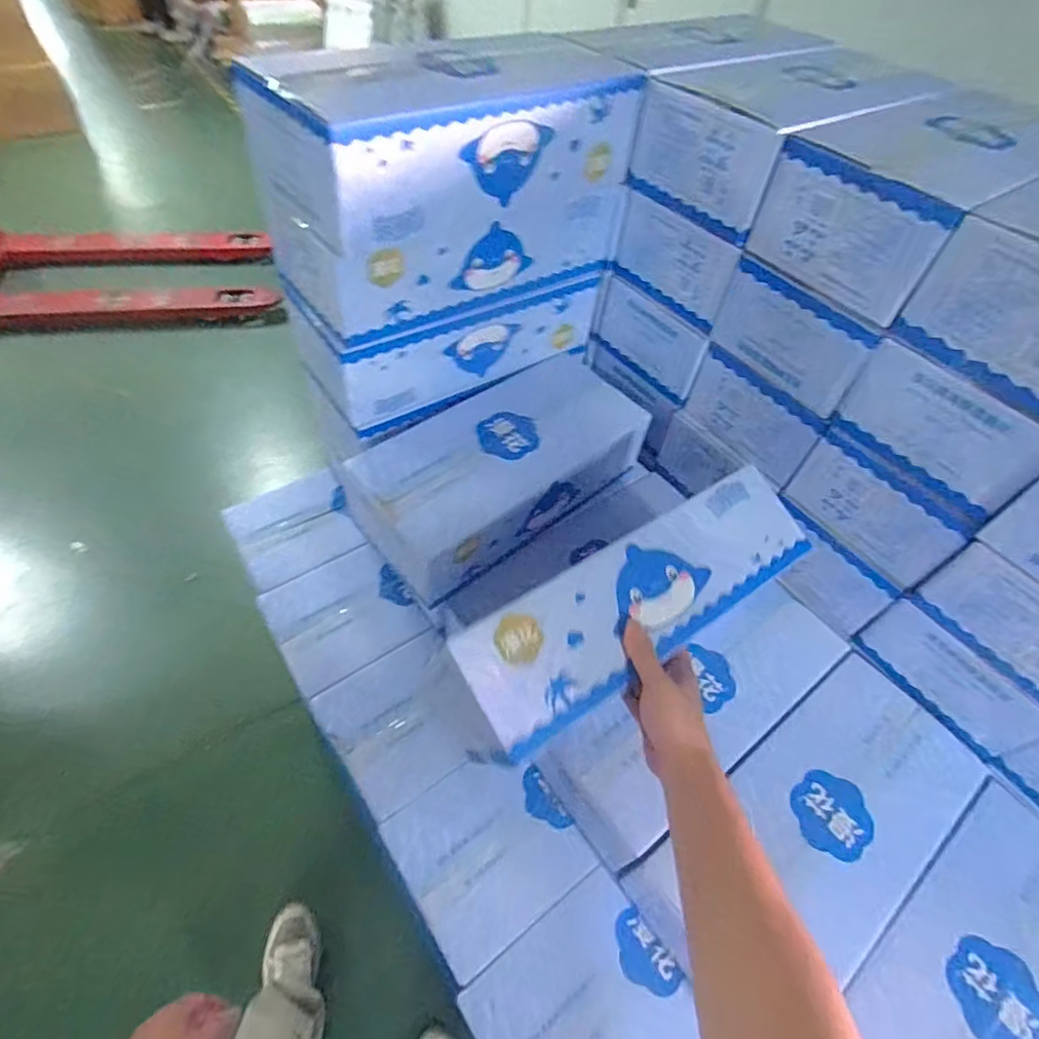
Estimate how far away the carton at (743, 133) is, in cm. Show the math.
Endpoints: (630, 185), (941, 82)
Real size: about 41.9 cm
Size in pixels = sqrt((941 - 630)^2 + (185 - 82)^2) = 328 px
Focal length: about 570 px
Depth = focal length * real size / size in pixels = 570 * 41.9 / 328 = 72.8 cm
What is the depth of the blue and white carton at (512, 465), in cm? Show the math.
Endpoints: (375, 549), (615, 387)
Real size: about 40.4 cm
Size in pixels = sqrt((615 - 375)^2 + (549 - 387)^2) = 290 px
Depth = focal length * real size / size in pixels = 570 * 40.4 / 290 = 79.4 cm
